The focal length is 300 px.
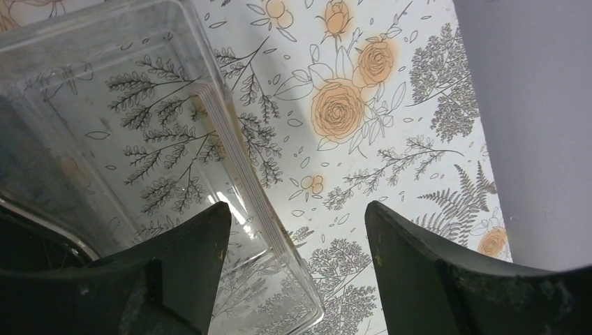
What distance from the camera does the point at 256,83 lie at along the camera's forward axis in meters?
0.17

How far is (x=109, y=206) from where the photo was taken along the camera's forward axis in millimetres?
163

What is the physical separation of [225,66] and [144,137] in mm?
58

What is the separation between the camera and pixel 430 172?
0.25 metres

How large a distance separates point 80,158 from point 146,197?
0.122 ft

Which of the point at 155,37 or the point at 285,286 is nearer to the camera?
the point at 155,37

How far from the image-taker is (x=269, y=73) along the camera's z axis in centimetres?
17.5

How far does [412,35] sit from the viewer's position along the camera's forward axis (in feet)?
0.67

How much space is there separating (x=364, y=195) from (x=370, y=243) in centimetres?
9.0

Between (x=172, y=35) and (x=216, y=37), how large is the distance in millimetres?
21

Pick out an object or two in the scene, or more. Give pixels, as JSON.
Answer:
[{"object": "clear box", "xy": [139, 139]}]

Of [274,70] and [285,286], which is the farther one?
[285,286]

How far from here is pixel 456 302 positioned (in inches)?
2.46

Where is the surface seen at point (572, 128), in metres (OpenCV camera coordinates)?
(0.191, -0.030, 0.208)

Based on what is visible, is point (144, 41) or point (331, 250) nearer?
point (144, 41)

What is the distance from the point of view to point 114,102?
15.0cm

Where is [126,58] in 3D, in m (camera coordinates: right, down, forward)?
(-0.085, -0.055, 0.146)

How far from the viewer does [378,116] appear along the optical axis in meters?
0.21
